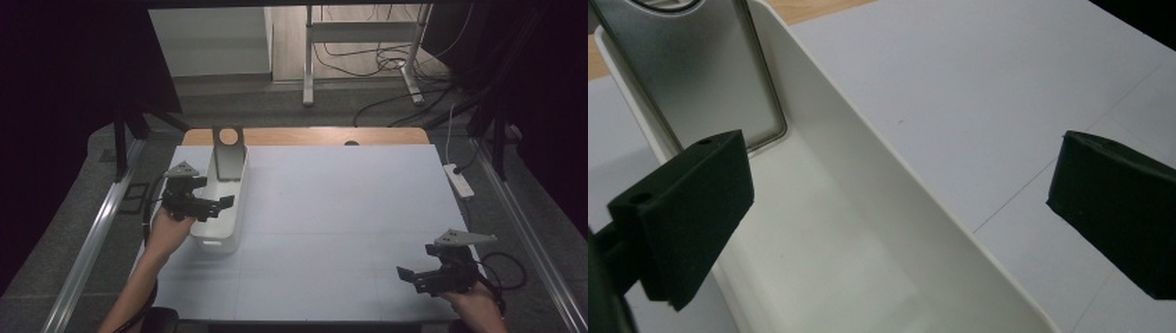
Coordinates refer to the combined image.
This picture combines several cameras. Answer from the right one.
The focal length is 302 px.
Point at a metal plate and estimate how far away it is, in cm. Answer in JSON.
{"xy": [699, 76], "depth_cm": 20.2}
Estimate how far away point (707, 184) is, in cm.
6.9
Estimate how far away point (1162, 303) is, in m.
0.234
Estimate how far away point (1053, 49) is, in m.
0.411
